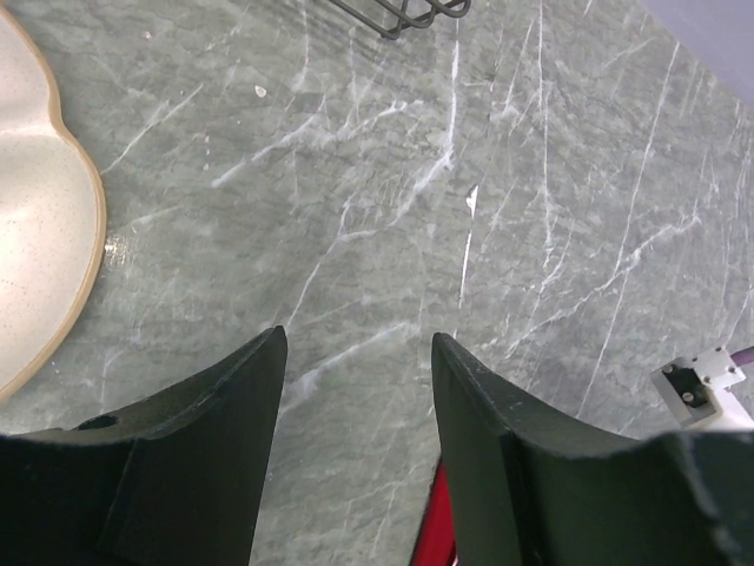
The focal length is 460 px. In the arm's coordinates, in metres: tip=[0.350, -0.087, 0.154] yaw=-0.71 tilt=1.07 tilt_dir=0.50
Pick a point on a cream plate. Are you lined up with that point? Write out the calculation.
Cream plate: pixel (51, 188)
Spot straight below the gripper: (236, 332)
Offset right in the picture ≈ -0.092 m
Offset up in the picture ≈ 0.064 m
Picture right, in the arm's axes = (cos(yaw), sin(yaw)) = (cos(-0.71), sin(-0.71)) = (0.758, -0.652)
Picture up, in the arm's axes = (-sin(yaw), cos(yaw)) = (0.652, 0.758)
Move = offset right · picture right + offset up · picture up = -0.092 · (0.758, -0.652) + 0.064 · (0.652, 0.758) = (-0.028, 0.108) m
New position = tip + move = (0.350, -0.087) + (-0.028, 0.108) = (0.322, 0.021) m
Distance to move = √((-0.028)² + 0.108²) = 0.112 m
Lined up (within 0.02 m)? 0.112 ≥ 0.02, so no
